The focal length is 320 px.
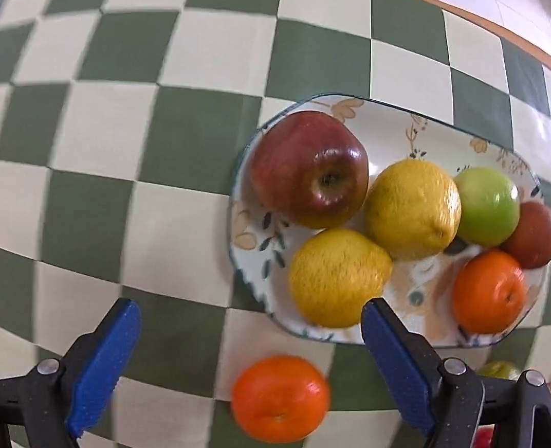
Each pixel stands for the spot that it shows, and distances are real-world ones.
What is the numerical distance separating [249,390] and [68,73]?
0.914ft

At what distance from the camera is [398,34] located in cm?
22.4

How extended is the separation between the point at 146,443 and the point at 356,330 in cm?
19.6

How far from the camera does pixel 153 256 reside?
206 mm

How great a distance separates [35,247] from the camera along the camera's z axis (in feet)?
0.65

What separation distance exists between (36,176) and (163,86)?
0.13 metres

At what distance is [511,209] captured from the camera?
170mm

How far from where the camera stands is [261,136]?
0.18 meters

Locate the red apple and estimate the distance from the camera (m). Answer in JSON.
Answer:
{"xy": [308, 168], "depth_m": 0.146}

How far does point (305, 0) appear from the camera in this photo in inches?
8.56

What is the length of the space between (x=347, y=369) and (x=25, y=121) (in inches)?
13.13

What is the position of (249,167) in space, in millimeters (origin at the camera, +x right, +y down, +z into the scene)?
(-15, -33, 184)

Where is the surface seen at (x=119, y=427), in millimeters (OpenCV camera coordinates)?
(-126, 173, 200)

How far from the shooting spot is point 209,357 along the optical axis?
208 millimetres

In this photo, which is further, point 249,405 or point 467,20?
point 467,20

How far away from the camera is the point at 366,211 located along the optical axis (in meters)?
0.18

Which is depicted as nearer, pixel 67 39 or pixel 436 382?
pixel 436 382

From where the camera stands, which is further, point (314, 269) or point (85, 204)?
point (85, 204)

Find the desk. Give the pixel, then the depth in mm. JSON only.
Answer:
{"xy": [154, 153], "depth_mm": 207}
